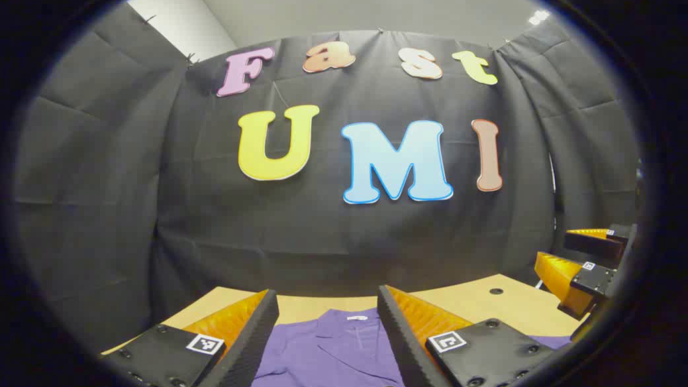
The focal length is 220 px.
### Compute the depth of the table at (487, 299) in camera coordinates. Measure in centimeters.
Roughly 48.7 cm from the viewpoint.

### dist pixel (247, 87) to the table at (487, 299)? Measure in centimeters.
Just about 143.9 cm.

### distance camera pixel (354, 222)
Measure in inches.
It's 29.4 in away.

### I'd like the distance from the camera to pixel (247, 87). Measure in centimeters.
It's about 88.1 cm away.

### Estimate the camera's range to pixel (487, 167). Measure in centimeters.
73.8 cm from the camera.

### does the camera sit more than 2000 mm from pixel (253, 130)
no

